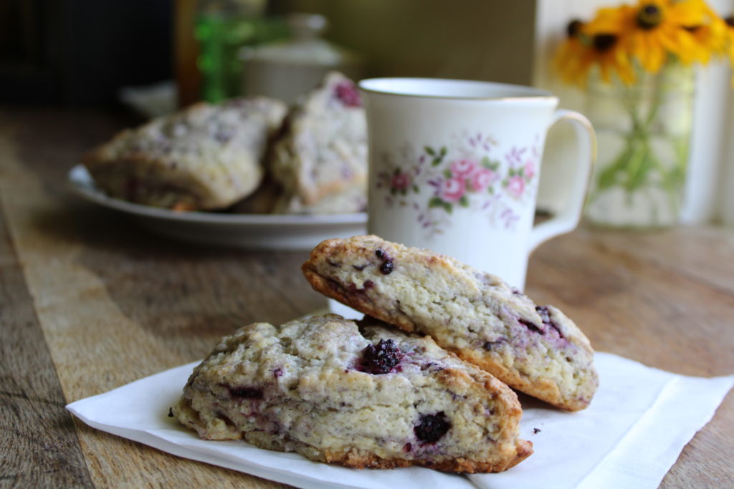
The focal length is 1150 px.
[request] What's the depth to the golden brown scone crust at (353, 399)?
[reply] 39.4 cm.
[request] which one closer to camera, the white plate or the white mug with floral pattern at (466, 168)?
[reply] The white mug with floral pattern.
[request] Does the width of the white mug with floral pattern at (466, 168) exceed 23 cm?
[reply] No.
